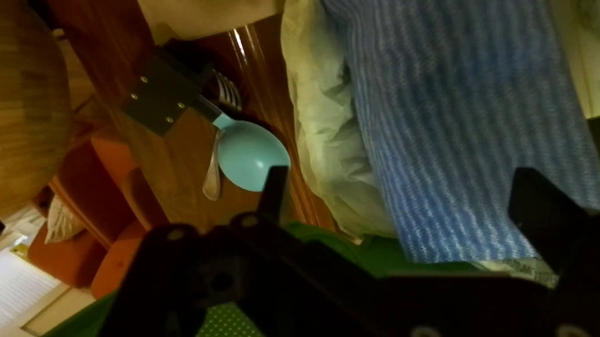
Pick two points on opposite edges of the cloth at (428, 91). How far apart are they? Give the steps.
True span: about 9.6 cm
Edge pixels: (356, 114), (559, 51)
Apparent span = sqrt((559 - 356)^2 + (114 - 51)^2) = 213 px
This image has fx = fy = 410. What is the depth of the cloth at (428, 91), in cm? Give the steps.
Distance = focal length * true span / apparent span = 410 * 9.6 / 213 = 18.5 cm
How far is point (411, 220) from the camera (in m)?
0.21
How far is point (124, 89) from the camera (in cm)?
45.0
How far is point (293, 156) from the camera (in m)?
0.38
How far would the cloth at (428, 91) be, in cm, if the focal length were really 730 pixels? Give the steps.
Distance = focal length * true span / apparent span = 730 * 9.6 / 213 = 32.9 cm
